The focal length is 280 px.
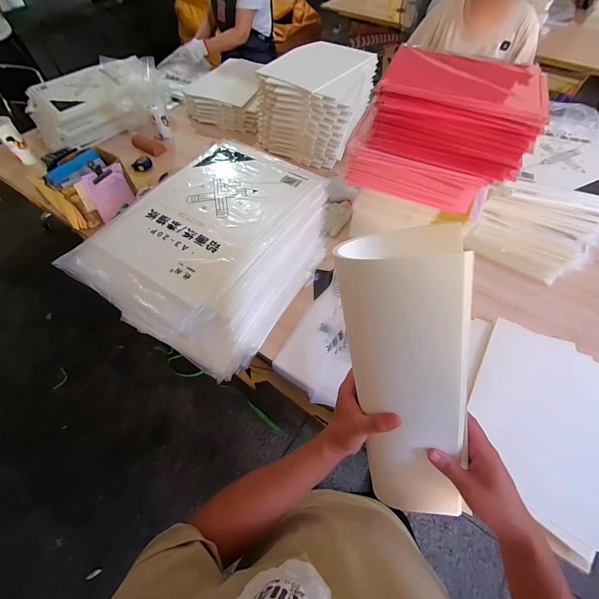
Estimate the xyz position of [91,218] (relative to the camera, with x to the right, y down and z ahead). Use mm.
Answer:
(-699, -271, 954)

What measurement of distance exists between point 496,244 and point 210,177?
2.766 feet

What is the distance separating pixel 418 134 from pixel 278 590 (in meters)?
0.745

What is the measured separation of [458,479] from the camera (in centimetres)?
34.2

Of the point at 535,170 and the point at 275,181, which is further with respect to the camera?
the point at 535,170

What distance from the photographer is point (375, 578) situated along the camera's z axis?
0.967 feet

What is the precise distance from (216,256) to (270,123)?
82.9 centimetres

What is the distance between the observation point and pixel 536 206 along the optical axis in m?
0.764

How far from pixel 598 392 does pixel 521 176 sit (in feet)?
1.921

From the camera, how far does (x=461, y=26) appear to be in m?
1.094

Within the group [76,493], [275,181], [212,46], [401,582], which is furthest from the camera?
[212,46]

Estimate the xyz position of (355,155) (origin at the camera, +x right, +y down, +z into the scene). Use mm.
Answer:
(131, -337, 664)

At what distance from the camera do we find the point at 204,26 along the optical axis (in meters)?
1.580

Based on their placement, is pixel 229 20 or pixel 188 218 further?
pixel 229 20

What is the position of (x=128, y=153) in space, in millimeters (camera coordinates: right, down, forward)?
(-702, -601, 1168)

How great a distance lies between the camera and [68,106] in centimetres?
113.4

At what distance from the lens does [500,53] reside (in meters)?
1.088

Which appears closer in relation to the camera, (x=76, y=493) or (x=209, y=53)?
(x=76, y=493)

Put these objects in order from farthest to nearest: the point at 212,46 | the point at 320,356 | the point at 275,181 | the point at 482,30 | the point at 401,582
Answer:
the point at 212,46 > the point at 482,30 > the point at 320,356 > the point at 275,181 > the point at 401,582

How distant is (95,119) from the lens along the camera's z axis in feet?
3.788

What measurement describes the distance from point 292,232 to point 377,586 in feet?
1.941

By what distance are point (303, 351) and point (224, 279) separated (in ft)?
1.061

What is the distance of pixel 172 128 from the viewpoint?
1299mm
